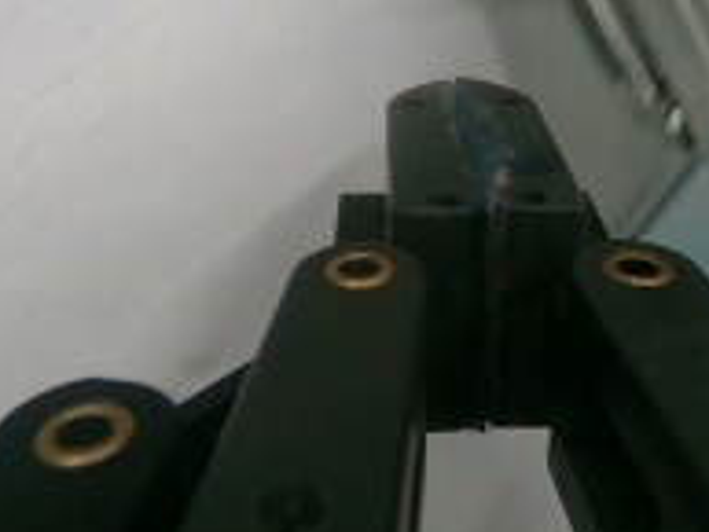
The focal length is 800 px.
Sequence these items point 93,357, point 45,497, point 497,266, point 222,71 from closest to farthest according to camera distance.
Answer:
point 45,497 < point 497,266 < point 93,357 < point 222,71

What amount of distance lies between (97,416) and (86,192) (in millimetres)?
62

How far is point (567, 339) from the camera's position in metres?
0.077

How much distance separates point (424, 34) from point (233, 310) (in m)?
0.059

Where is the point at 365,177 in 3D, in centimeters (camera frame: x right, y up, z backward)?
(0.2, 1.4, -12.3)

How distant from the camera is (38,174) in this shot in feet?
0.393

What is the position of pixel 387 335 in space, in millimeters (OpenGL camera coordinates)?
(3, -6, -67)

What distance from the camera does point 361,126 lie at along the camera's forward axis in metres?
0.128

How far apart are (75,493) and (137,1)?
100 millimetres

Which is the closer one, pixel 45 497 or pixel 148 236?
pixel 45 497

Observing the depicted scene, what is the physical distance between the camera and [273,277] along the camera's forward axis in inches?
4.55

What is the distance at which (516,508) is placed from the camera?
0.344 ft

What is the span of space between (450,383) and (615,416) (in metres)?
0.022

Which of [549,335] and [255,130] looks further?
[255,130]

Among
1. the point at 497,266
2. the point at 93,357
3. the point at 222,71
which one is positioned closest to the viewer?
the point at 497,266

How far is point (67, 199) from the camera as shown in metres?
0.118

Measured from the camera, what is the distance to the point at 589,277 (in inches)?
2.89

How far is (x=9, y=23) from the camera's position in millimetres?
131

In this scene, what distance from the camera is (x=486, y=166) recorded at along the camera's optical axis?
0.087 m

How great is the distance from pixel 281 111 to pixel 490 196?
5.5cm

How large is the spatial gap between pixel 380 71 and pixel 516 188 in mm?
57

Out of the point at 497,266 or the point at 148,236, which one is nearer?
the point at 497,266

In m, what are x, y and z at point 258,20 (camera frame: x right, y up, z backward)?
(-0.016, 0.042, -0.135)
